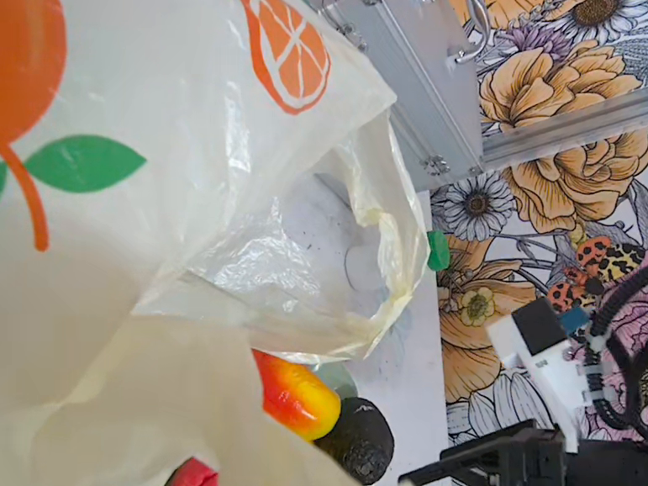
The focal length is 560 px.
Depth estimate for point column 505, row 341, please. That's 37.2 centimeters.
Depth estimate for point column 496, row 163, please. That's 95.7 centimeters.
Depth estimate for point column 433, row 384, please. That's 77.5 centimeters.
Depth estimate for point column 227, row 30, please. That's 16.4 centimeters.
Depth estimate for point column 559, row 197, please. That's 88.5 centimeters.
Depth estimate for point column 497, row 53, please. That's 76.9 centimeters.
